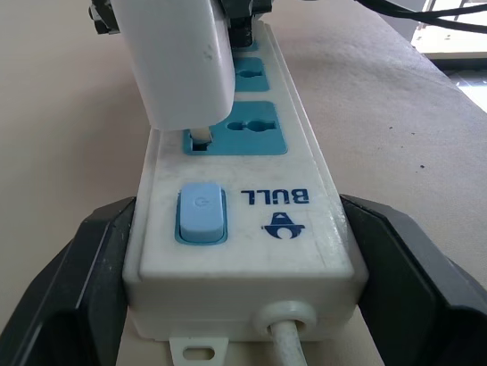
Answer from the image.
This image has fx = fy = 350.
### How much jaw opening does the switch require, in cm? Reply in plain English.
That'd be about 1.2 centimeters.

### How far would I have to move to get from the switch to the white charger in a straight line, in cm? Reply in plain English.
The distance is about 4.0 centimeters.

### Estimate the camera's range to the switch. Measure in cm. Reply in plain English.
Depth: 8.7 centimeters.

